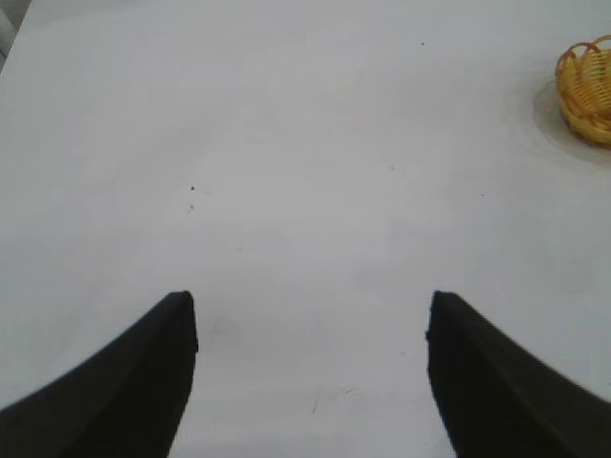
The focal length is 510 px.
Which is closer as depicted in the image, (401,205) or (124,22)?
(401,205)

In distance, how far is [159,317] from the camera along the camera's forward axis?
0.344 feet

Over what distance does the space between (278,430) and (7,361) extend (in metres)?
0.189

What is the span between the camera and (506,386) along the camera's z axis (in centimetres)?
8.1

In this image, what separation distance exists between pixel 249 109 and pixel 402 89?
0.150 metres

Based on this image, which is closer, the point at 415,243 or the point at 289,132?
the point at 415,243

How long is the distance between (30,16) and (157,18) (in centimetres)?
14.1

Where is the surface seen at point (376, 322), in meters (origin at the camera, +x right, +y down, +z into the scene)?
(0.050, 0.066, 0.363)

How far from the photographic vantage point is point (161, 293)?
0.378 m

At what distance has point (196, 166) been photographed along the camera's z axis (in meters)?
0.444

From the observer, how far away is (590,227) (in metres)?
0.401

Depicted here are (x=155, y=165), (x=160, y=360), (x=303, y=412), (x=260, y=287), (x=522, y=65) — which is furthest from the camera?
(x=522, y=65)

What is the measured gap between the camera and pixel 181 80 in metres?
0.504

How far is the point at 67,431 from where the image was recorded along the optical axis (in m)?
0.067

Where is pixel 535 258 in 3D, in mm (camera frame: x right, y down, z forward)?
(175, 22, 388)

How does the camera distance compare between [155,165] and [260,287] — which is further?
[155,165]

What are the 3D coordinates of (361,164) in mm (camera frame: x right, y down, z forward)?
(49, -56, 442)

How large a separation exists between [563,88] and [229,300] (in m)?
0.341

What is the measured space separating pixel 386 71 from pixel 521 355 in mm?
456

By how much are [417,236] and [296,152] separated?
0.131 m

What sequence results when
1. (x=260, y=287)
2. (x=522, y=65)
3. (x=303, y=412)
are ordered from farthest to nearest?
(x=522, y=65) > (x=260, y=287) > (x=303, y=412)

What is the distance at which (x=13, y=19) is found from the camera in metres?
0.612

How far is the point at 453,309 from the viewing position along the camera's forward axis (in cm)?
10.9
